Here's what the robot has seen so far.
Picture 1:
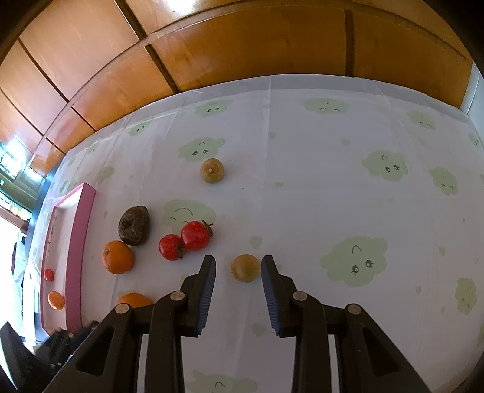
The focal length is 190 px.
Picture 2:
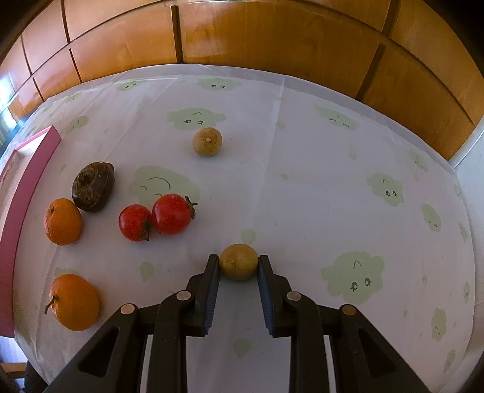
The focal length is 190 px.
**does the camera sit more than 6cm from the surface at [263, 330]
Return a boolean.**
true

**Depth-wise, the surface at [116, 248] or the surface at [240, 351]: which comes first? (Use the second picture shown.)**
the surface at [240, 351]

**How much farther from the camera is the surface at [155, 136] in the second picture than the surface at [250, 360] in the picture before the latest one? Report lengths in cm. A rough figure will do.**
5cm

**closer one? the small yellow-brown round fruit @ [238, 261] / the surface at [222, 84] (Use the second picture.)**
the small yellow-brown round fruit @ [238, 261]

